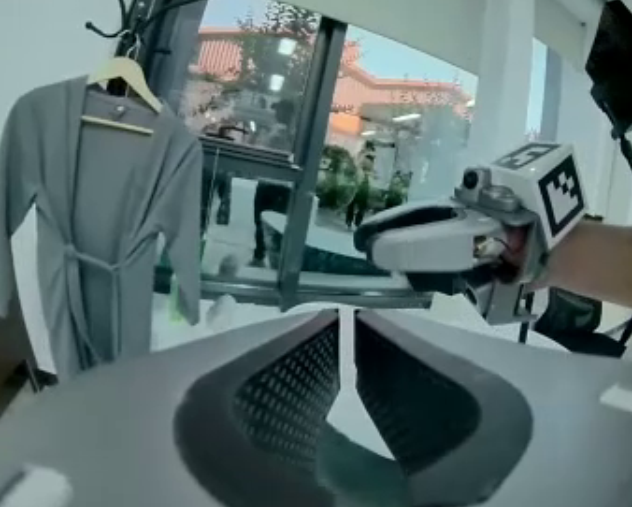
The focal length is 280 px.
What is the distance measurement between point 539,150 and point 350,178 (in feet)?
3.65

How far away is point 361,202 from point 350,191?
0.08m

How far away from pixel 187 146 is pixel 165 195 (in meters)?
0.13

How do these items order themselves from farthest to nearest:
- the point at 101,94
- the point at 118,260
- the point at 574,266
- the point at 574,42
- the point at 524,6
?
the point at 574,42 → the point at 524,6 → the point at 118,260 → the point at 101,94 → the point at 574,266

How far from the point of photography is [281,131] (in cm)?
111.6

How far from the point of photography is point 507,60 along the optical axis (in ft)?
3.04

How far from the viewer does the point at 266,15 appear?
3.030 feet

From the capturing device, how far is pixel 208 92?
1.01 metres

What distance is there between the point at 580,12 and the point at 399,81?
163.3cm

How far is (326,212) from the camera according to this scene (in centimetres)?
130.2

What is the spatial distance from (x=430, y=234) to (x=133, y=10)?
0.82 metres

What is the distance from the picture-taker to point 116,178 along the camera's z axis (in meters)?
0.58

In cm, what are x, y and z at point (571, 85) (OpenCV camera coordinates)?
(183.7, -109.7, 129.5)

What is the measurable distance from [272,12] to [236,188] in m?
0.79

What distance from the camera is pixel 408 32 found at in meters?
0.94

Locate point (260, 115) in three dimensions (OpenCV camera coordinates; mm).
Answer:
(-244, -566, 1078)

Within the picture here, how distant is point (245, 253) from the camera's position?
4.200 ft

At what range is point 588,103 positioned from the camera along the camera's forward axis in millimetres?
1236

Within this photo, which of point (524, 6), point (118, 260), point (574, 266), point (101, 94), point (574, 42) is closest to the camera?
point (574, 266)

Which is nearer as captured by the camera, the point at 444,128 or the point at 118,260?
the point at 118,260

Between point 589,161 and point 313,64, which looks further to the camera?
point 589,161

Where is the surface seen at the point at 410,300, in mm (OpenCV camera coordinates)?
(526, 279, 1583)

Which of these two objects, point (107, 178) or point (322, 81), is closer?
point (107, 178)
